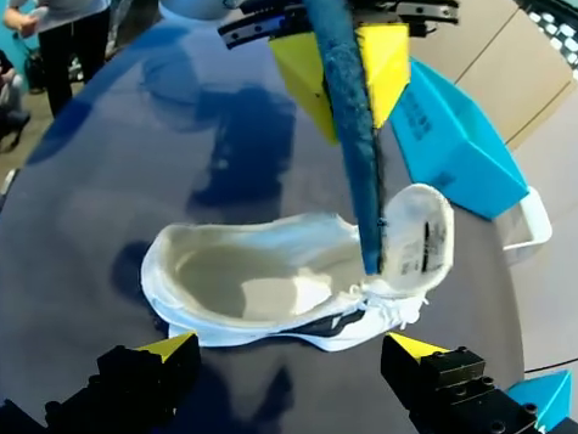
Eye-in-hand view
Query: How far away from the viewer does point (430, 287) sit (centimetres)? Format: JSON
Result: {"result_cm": 12}
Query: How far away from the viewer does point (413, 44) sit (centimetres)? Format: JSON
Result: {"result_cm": 163}
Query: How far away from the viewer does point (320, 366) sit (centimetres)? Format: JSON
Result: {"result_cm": 22}
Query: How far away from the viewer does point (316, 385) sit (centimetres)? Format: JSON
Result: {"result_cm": 21}
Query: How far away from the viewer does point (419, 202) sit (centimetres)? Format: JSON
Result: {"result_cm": 15}
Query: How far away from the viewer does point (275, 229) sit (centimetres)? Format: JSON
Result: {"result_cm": 18}
